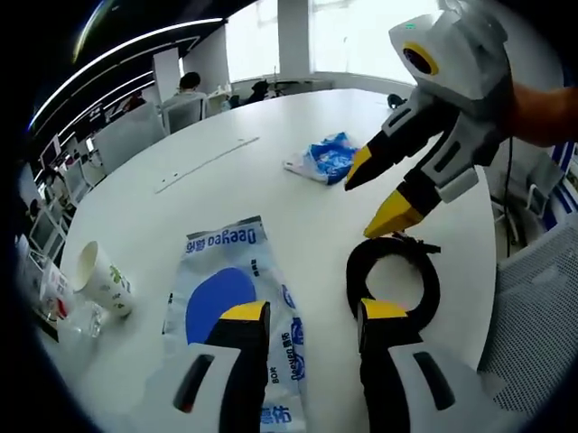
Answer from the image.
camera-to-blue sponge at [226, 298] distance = 6.1 in
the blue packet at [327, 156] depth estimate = 12.8 in
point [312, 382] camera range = 4.4 in
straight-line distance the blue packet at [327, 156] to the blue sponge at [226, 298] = 10.8 in
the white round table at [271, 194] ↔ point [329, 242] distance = 4.8 in
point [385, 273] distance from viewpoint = 7.1 in
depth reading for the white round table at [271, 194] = 11.0 in
